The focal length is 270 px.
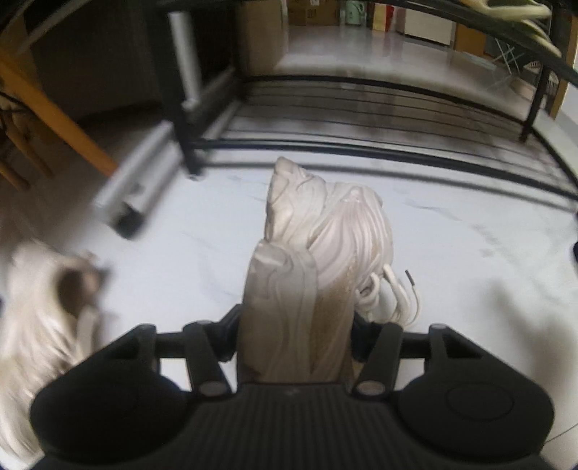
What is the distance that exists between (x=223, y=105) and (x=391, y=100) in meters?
0.376

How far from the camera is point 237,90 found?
48.0 centimetres

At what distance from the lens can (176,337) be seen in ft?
0.319

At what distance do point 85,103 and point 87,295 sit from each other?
0.482m

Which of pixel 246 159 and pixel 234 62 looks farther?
pixel 234 62

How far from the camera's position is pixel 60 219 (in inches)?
12.92

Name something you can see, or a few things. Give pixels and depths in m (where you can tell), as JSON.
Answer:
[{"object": "wooden leg", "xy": [61, 120]}, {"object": "black wire shoe rack", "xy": [360, 108]}, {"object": "cream shoe", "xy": [520, 15]}, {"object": "cream sneaker", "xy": [318, 235], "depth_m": 0.127}]

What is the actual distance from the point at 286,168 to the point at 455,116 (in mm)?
595

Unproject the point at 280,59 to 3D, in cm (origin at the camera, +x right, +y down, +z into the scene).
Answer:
(-3.5, -66.3, 78.7)

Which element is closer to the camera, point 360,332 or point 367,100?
point 360,332

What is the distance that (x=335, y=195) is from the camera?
141 millimetres

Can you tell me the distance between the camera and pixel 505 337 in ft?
0.662

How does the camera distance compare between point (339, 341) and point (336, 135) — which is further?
point (336, 135)

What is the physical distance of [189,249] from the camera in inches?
11.13

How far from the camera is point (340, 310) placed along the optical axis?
115mm

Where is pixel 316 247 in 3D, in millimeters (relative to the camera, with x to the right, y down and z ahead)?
(12, 1, 124)

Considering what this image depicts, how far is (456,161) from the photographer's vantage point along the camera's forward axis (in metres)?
0.297

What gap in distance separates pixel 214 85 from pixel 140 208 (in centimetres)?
27.1
